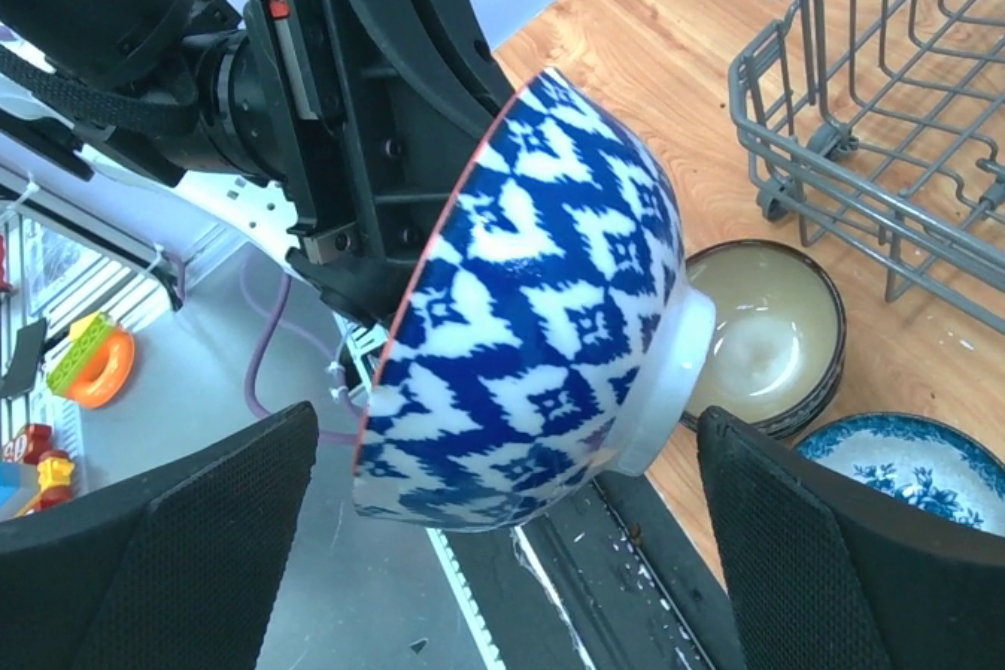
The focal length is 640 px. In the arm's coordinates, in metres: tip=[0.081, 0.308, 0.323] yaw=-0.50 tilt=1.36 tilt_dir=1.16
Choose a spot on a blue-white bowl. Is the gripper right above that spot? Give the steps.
Blue-white bowl: at (898, 451)
Spot straight below the gripper: (723, 573)
Error right in the picture ≈ 0.107 m
Error up in the picture ≈ 0.050 m
Picture right, in the arm's axes = (cos(yaw), sin(yaw)) = (cos(-0.50), sin(-0.50)) = (0.878, -0.479)
Picture up, in the arm's axes = (-sin(yaw), cos(yaw)) = (0.479, 0.878)
Move = error right × picture right + error up × picture up = 0.107 × (0.878, -0.479) + 0.050 × (0.479, 0.878) = (0.118, -0.007) m
Goal = tip + move = (0.081, 0.308) + (0.118, -0.007) = (0.199, 0.301) m
Length of the move = √(0.118² + (-0.007)²) = 0.118 m
Lined up (within 0.02 m)? 0.118 ≥ 0.02, so no
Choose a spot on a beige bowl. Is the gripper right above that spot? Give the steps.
Beige bowl: at (776, 354)
Spot straight below the gripper: (723, 573)
Error right in the picture ≈ 0.056 m
Error up in the picture ≈ 0.116 m
Picture right, in the arm's axes = (cos(yaw), sin(yaw)) = (cos(-0.50), sin(-0.50)) = (0.878, -0.479)
Picture up, in the arm's axes = (-sin(yaw), cos(yaw)) = (0.479, 0.878)
Move = error right × picture right + error up × picture up = 0.056 × (0.878, -0.479) + 0.116 × (0.479, 0.878) = (0.105, 0.075) m
Goal = tip + move = (0.081, 0.308) + (0.105, 0.075) = (0.186, 0.383) m
Length of the move = √(0.105² + 0.075²) = 0.129 m
Lined up (within 0.02 m)? 0.129 ≥ 0.02, so no
